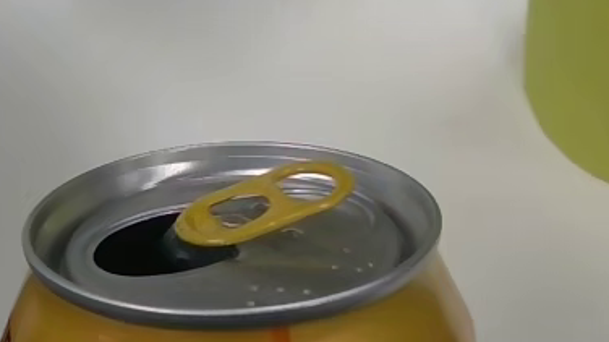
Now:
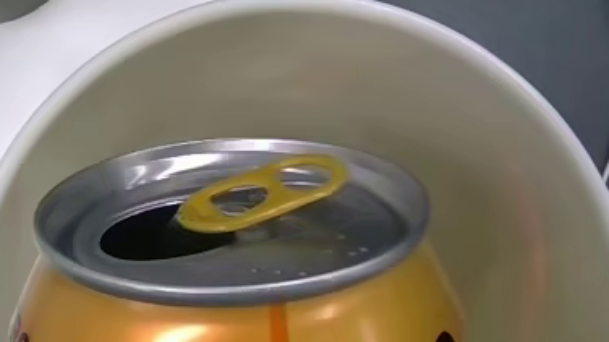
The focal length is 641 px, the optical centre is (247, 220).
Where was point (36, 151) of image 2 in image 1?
out of view
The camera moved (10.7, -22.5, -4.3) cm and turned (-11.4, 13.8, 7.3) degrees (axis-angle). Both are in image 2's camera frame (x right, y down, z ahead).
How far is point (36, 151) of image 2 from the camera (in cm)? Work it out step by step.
Match in image 1: out of view, so can't triangulate
Estimated depth ≈ 20.1 cm
